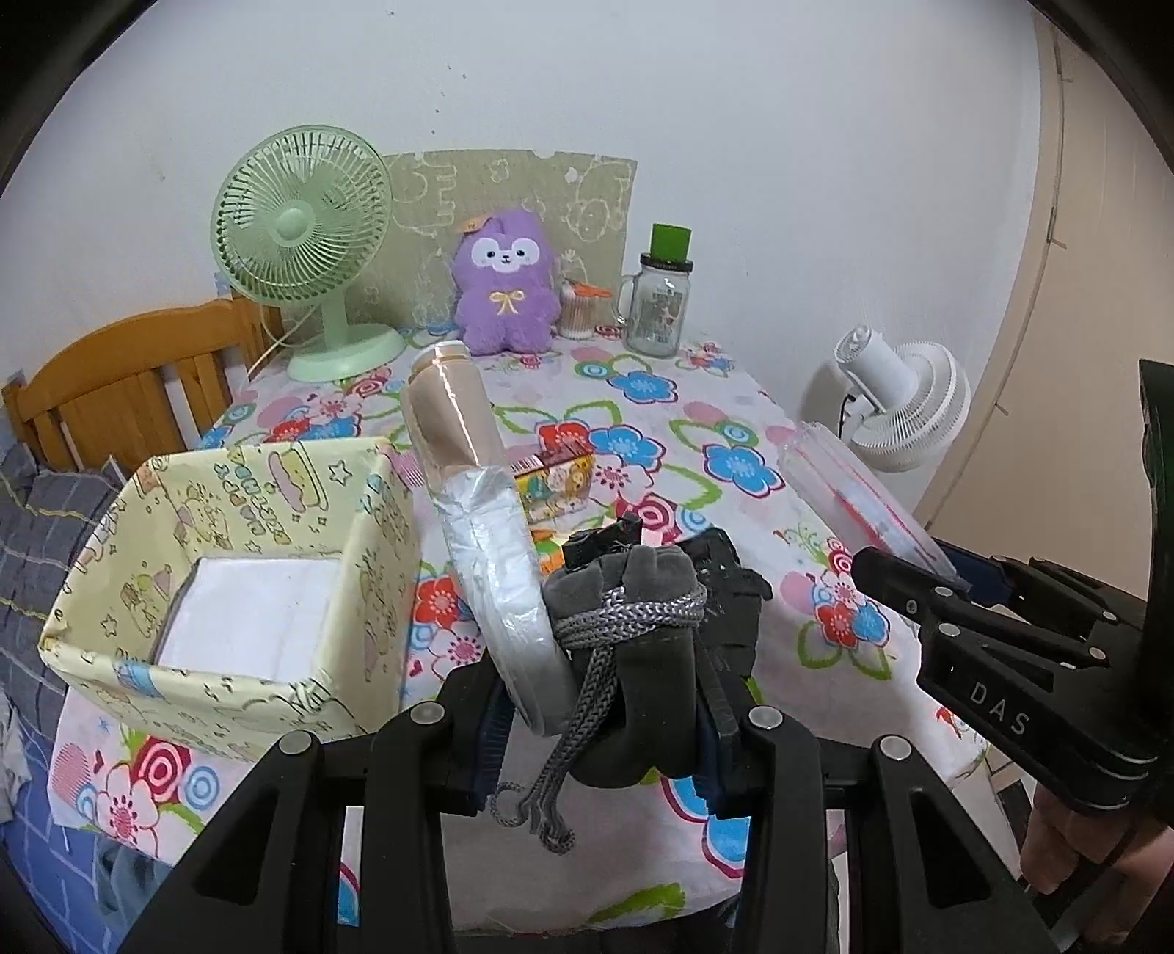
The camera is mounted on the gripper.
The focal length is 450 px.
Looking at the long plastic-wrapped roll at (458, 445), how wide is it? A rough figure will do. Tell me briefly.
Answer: The long plastic-wrapped roll at (458, 445): about 2 centimeters.
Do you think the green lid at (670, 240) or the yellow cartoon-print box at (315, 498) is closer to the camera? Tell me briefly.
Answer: I'd say the yellow cartoon-print box.
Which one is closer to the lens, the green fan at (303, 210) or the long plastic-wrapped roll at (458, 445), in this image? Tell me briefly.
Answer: The long plastic-wrapped roll is the nearer one.
